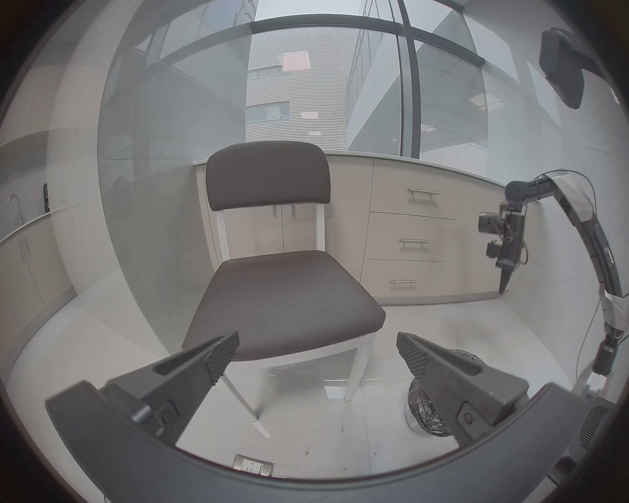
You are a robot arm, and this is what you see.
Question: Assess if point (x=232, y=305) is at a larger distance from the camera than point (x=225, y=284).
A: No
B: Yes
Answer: A

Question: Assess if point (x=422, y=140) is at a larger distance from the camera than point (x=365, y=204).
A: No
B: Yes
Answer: B

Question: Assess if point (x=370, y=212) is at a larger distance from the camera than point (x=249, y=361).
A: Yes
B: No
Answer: A

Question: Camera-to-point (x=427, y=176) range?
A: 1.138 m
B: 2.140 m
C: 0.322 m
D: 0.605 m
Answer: D

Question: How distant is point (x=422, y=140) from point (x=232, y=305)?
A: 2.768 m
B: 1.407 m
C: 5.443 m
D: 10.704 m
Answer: B

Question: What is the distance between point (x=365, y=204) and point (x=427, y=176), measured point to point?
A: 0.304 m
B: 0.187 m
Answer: A

